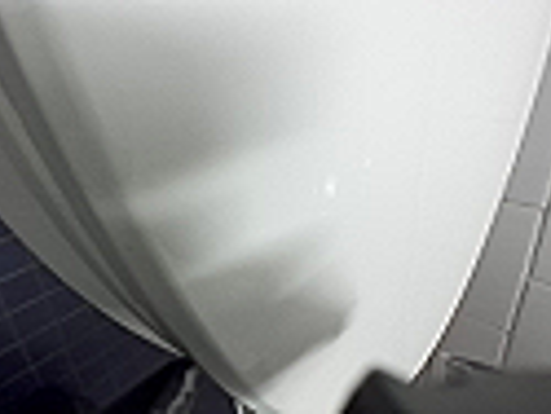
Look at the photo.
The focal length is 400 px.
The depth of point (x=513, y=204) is 44.0 centimetres.
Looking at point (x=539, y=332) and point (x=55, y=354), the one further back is point (x=55, y=354).
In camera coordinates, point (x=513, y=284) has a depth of 46.3 centimetres.
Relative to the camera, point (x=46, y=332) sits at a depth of 55.7 centimetres.
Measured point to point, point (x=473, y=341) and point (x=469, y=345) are 1.0 centimetres apart.
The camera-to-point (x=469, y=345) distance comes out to 52.0 centimetres.
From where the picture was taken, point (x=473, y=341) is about 51.5 centimetres away.
